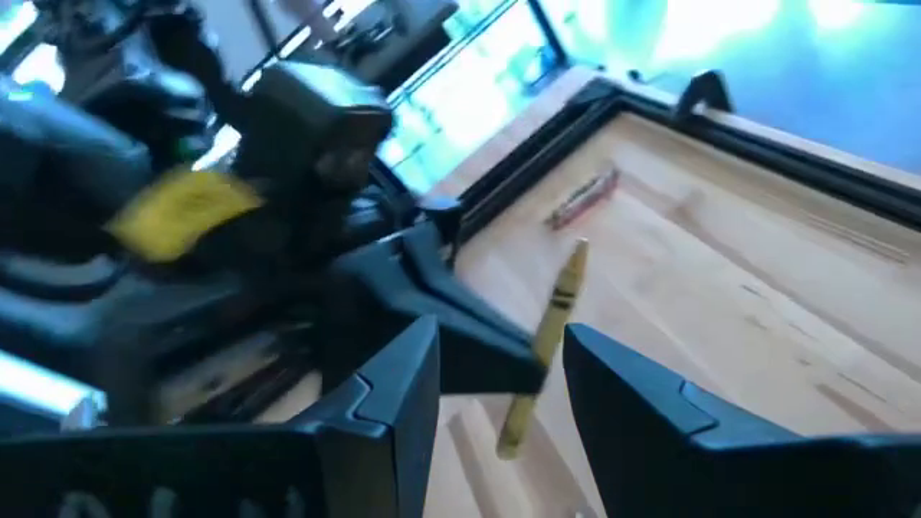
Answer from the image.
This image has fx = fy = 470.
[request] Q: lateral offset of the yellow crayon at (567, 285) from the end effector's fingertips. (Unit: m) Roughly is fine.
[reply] right: 0.02 meters
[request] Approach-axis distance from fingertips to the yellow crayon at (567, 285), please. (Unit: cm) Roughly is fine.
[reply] about 5 centimeters
